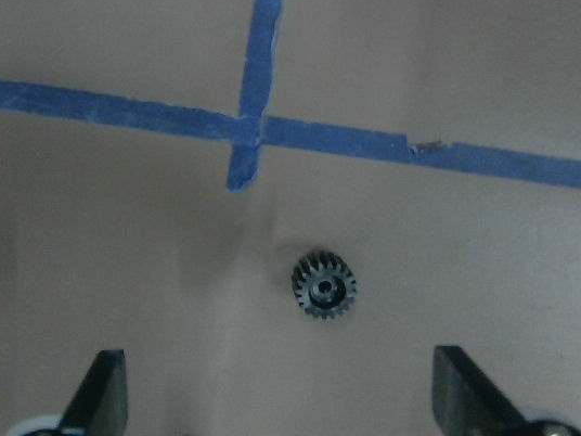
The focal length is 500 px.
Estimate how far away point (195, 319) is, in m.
0.186
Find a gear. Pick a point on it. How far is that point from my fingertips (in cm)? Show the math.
Where the fingertips would meet: at (276, 358), depth ≈ 16.0 cm
Gear: at (324, 284), depth ≈ 18.0 cm
Forward = object depth − fingertip depth = 18.0 − 16.0 = 2.0 cm
Right of the fingertips ≈ 1.9 cm
Down from the fingertips ≈ -1.9 cm
Distance = √(forward² + right² + down²) = √(2.0² + 1.9² + (-1.9)²) = 3.3 cm
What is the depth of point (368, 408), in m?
0.199
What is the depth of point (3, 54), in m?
0.162
